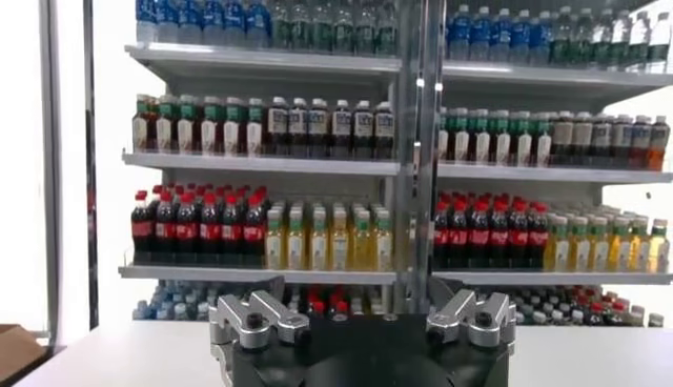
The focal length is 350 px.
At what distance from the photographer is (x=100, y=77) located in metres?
1.636

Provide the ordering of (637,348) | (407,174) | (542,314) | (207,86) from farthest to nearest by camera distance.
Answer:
(207,86), (542,314), (407,174), (637,348)

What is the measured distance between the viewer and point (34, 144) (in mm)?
1683

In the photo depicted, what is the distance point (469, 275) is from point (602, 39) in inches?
37.65

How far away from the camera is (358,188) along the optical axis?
148.7 centimetres

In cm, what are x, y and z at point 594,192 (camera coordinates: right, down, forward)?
(116.4, -2.7, 155.0)

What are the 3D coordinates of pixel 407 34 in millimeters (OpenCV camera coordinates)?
(226, -524, 1100)

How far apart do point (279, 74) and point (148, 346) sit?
1009mm

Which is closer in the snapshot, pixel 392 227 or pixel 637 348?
pixel 637 348

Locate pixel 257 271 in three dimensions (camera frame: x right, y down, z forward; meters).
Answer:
(-0.254, 0.232, 1.109)

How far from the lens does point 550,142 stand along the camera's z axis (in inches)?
47.50

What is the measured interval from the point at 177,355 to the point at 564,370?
0.555m

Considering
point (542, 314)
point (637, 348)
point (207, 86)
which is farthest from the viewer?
point (207, 86)

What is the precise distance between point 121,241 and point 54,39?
3.228 feet

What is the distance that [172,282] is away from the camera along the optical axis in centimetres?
137.3

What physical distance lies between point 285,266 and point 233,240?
188mm

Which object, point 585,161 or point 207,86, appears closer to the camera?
point 585,161

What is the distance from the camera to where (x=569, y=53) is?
1229 millimetres

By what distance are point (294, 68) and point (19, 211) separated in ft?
5.268

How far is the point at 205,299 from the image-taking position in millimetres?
1243

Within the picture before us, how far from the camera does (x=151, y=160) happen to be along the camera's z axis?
109.4 cm

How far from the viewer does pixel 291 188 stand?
1453 mm

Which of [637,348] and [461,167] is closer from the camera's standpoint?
[637,348]
